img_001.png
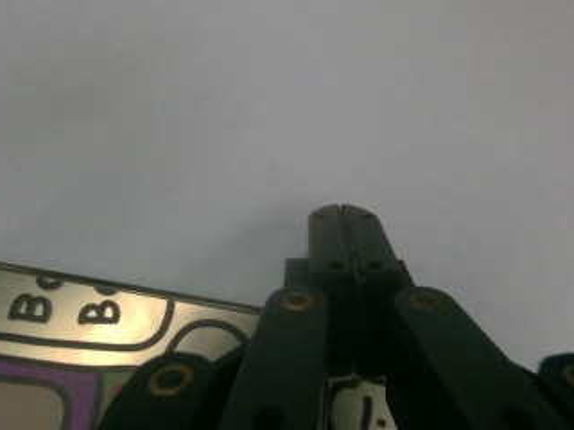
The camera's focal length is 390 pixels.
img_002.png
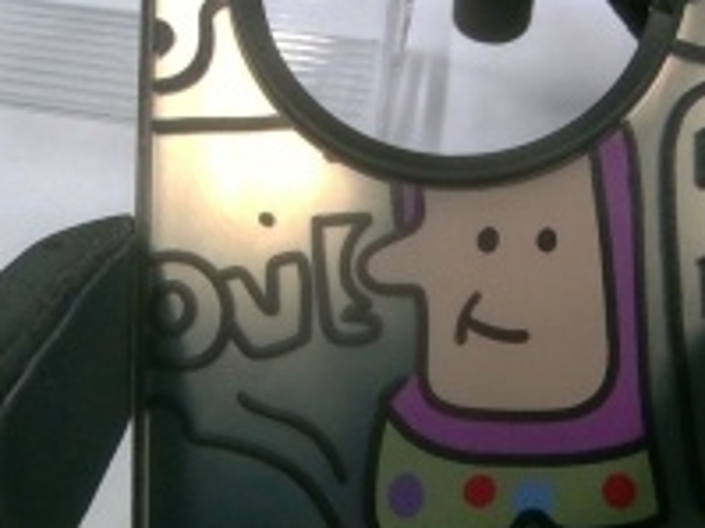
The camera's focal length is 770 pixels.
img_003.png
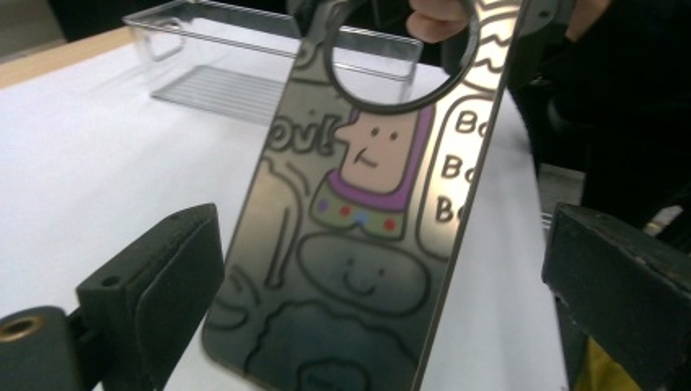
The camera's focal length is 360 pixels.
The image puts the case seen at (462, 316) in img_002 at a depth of 3 inches.
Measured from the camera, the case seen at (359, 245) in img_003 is 5 inches away.
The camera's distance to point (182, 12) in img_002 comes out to 3 inches.
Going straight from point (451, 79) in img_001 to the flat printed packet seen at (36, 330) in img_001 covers 6 inches.
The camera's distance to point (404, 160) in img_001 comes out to 5 inches.
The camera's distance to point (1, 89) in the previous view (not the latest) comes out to 13 inches.
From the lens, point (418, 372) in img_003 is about 4 inches away.
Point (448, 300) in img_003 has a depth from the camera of 8 inches.
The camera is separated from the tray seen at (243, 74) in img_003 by 16 inches.
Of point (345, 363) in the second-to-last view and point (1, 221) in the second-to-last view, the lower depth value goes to point (345, 363) in the second-to-last view.
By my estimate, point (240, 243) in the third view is 5 inches from the camera.
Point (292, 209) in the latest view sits 5 inches from the camera.
